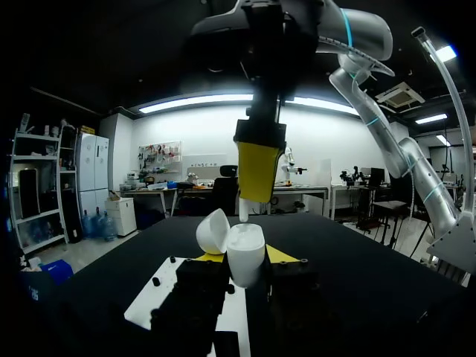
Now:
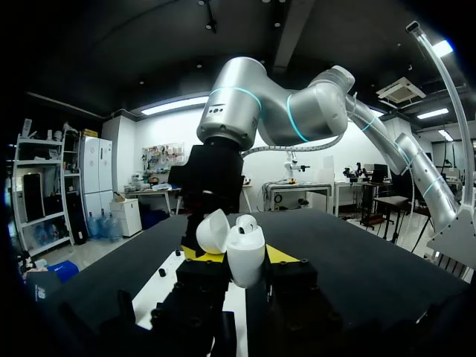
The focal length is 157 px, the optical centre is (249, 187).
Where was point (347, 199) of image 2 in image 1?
[344, 203]
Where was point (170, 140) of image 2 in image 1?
[167, 140]
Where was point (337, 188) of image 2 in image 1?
[333, 191]
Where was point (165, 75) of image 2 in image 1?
[164, 73]
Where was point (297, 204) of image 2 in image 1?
[293, 207]
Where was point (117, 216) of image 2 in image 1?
[112, 215]
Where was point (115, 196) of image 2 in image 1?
[110, 195]
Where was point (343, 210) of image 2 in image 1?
[340, 214]
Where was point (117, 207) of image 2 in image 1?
[112, 205]
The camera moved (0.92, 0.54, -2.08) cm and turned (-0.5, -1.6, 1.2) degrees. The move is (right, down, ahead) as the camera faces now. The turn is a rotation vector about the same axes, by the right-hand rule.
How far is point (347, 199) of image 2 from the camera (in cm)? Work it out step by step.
In image 1: (344, 203)
Lens distortion: too large to triangulate
Depth by eye ≈ 307.3 cm
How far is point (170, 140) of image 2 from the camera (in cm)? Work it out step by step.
In image 1: (167, 140)
Lens distortion: too large to triangulate
Depth by eye ≈ 307.4 cm
